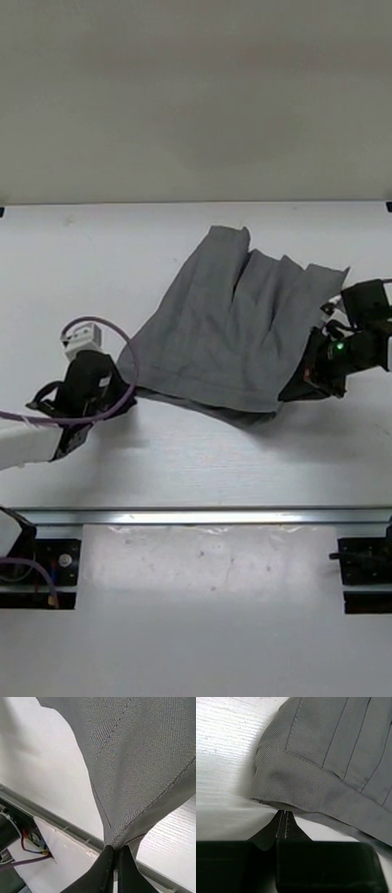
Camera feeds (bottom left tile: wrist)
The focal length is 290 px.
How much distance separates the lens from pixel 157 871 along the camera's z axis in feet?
1.04

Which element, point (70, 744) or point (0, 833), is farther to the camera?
point (0, 833)

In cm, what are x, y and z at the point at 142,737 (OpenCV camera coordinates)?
(2.6, -3.3, 16.9)

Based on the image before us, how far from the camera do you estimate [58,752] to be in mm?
327

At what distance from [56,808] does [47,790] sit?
32 mm

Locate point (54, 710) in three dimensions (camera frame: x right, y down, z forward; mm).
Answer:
(-40, -79, 284)

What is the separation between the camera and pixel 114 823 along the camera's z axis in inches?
6.13

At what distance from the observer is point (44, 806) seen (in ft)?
1.53

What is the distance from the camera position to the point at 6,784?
0.55m

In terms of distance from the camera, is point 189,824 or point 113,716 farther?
point 189,824

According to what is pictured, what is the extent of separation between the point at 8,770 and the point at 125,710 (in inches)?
13.87

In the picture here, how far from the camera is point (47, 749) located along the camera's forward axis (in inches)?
13.47

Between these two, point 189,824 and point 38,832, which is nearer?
point 189,824

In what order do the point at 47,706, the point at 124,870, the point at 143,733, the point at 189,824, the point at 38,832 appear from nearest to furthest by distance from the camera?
1. the point at 124,870
2. the point at 143,733
3. the point at 189,824
4. the point at 47,706
5. the point at 38,832

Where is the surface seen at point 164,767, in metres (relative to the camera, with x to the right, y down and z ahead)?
(0.037, -0.015, 0.161)

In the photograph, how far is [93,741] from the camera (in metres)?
0.20

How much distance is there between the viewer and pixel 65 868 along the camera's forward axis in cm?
57.3

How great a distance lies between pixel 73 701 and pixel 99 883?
0.472 feet

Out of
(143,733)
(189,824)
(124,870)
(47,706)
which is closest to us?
(124,870)

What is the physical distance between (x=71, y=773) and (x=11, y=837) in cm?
29.5

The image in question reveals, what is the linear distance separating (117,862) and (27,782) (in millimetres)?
361

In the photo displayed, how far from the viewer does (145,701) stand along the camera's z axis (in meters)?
0.17

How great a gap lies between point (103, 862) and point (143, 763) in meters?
0.07
